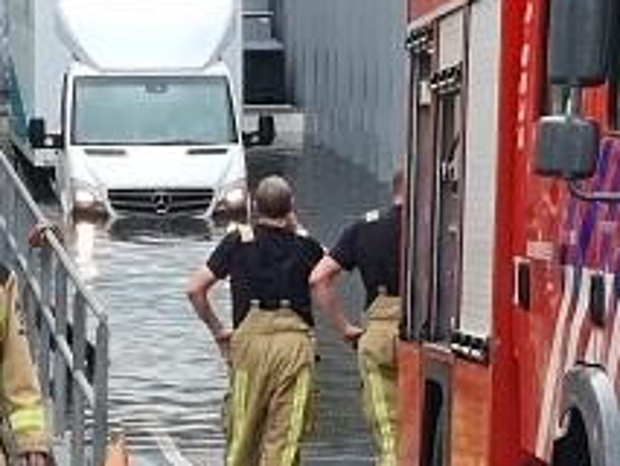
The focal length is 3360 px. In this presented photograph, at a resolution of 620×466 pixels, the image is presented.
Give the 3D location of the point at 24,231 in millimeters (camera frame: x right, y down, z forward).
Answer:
(-1833, -9, 21579)

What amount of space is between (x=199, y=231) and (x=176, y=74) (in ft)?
8.52

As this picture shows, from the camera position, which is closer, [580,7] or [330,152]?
[580,7]

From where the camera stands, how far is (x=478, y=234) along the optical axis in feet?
41.3

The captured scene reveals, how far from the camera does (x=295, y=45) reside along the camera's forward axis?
150 feet

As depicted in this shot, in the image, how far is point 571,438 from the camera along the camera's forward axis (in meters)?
10.6

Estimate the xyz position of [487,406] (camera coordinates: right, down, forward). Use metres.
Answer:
(0.64, 0.62, 12.14)

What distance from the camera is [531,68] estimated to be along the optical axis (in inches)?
459

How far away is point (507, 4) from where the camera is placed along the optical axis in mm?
11943

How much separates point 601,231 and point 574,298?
0.50m

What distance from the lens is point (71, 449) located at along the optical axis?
1625 cm

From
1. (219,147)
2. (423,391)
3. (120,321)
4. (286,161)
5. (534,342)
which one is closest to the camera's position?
(534,342)

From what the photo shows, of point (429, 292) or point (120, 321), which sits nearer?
point (429, 292)

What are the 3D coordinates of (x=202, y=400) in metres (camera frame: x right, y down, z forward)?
(-0.67, 1.04, 20.93)

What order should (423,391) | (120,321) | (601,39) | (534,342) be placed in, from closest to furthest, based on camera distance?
(601,39)
(534,342)
(423,391)
(120,321)

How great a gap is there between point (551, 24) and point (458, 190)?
122 inches

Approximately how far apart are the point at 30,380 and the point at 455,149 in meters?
2.98

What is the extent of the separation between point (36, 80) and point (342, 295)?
10227mm

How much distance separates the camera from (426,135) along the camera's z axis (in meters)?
14.2

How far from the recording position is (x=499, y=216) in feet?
39.9

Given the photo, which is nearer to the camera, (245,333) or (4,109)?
(245,333)

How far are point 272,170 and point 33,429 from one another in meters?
28.7

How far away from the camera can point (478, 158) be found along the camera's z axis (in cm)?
1254
